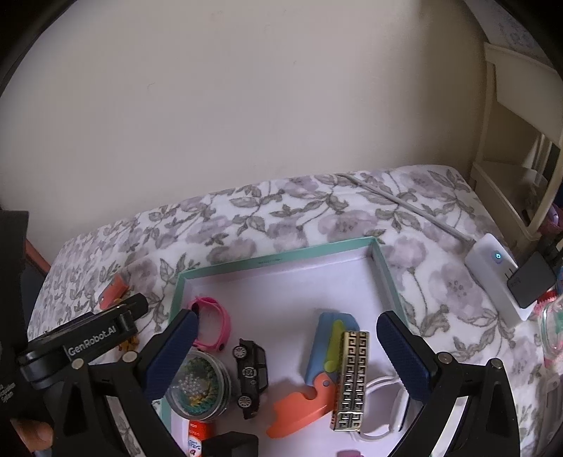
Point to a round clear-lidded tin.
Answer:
(198, 386)

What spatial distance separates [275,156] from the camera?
359 mm

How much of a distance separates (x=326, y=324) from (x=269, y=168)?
29.7cm

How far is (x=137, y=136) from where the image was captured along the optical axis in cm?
31.6

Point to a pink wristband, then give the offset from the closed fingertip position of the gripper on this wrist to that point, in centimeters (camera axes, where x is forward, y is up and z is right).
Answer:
(214, 324), offset (9.3, -4.9, -8.0)

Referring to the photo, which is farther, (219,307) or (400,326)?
(219,307)

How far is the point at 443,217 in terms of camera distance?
0.246 m

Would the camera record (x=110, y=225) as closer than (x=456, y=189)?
No

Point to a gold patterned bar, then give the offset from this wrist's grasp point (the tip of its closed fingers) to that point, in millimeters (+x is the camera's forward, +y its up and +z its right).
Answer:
(352, 379), offset (2, -59, 47)

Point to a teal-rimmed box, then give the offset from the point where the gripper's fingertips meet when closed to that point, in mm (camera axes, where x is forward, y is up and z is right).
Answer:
(281, 259), offset (107, 24, -5)

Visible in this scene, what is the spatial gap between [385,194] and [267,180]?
0.210m

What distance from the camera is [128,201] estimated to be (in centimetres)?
43.3

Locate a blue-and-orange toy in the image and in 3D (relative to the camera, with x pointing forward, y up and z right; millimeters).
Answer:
(316, 372), at (155, -102, 26)

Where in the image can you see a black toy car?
[252,378]

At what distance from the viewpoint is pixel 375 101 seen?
0.890 ft

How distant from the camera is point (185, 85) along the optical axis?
25.4 centimetres

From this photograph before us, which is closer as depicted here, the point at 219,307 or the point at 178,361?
the point at 178,361

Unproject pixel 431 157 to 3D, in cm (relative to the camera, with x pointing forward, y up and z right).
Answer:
(33.1, 18.0, 28.9)

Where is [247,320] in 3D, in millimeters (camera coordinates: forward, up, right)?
(218, -77, -41)

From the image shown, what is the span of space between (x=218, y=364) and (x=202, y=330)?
64mm

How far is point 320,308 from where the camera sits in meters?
0.211

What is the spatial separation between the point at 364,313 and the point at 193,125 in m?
0.387

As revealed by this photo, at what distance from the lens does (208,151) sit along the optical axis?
0.353 m
